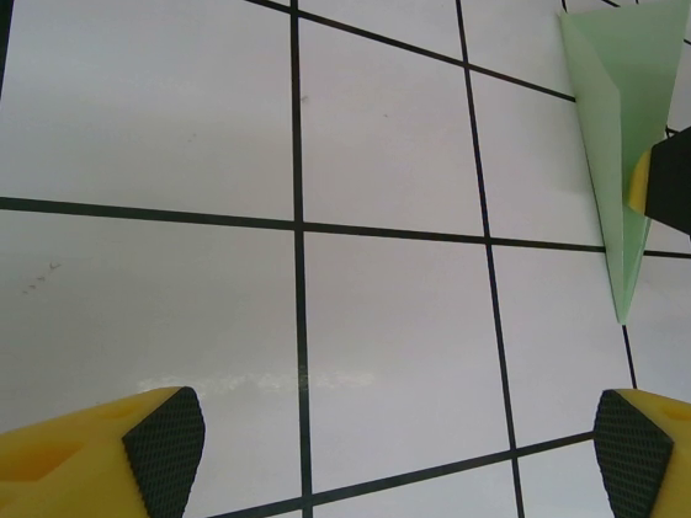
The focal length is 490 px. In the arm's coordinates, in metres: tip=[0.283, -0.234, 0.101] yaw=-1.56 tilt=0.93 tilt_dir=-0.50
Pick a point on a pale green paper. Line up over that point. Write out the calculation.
Pale green paper: pixel (622, 49)
Where the gripper would land: (251, 403)
Gap right in the picture ≈ 0.218 m
Gap up in the picture ≈ 0.221 m
Picture right, in the arm's axes = (cos(yaw), sin(yaw)) = (cos(-1.56), sin(-1.56)) = (0.011, -1.000)
Picture up, in the arm's axes = (-sin(yaw), cos(yaw)) = (1.000, 0.011)
Move = gap right × picture right + gap up × picture up = 0.218 × (0.011, -1.000) + 0.221 × (1.000, 0.011) = (0.223, -0.216) m
Goal = tip + move = (0.283, -0.234) + (0.223, -0.216) = (0.506, -0.450) m
Distance to move = √(0.223² + (-0.216)²) = 0.310 m
Lined up before moving (within 0.02 m)? 0.310 ≥ 0.02, so no
